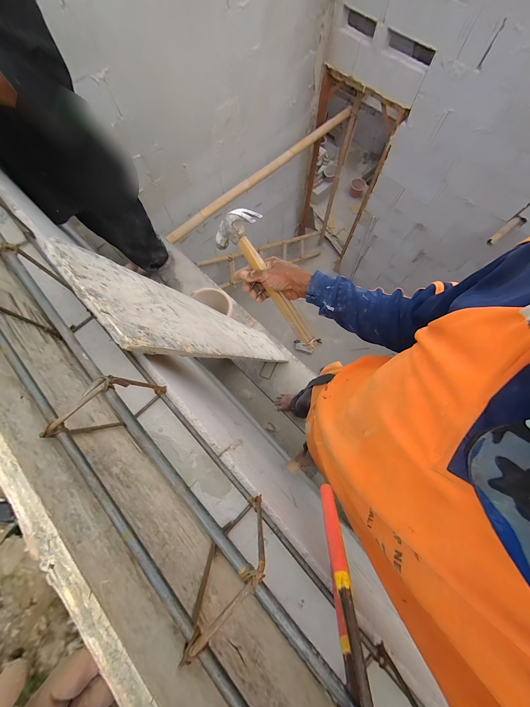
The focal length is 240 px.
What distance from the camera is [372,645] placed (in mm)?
245

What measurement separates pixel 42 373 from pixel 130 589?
228mm

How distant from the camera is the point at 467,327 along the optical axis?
0.188 metres

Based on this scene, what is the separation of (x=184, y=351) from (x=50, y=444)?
22.7cm

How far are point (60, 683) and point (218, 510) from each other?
17.6cm

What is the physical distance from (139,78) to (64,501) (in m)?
2.354

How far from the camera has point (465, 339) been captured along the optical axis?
0.608 ft

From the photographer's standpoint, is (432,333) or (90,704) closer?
(90,704)

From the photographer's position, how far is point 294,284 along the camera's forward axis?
444 millimetres

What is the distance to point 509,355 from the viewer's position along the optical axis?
0.514 feet

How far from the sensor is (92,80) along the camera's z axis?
1.334 meters

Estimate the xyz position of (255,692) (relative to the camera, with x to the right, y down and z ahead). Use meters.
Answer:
(-0.007, 0.252, 0.175)

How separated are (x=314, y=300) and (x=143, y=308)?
0.309 meters

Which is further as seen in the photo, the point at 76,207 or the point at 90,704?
the point at 76,207

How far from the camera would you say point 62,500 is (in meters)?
0.165

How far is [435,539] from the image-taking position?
0.545ft

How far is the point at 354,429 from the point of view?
11.86 inches

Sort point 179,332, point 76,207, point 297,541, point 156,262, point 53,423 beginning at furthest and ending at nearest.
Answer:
point 156,262 → point 76,207 → point 179,332 → point 297,541 → point 53,423

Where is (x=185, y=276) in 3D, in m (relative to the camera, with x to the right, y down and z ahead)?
(-0.590, -0.576, 1.760)

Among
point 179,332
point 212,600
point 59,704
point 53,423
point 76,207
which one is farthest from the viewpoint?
point 76,207

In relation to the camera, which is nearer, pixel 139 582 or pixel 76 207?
pixel 139 582

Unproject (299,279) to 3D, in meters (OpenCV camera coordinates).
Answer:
(0.063, -0.137, 0.438)

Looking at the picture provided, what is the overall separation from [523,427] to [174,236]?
230.4 cm
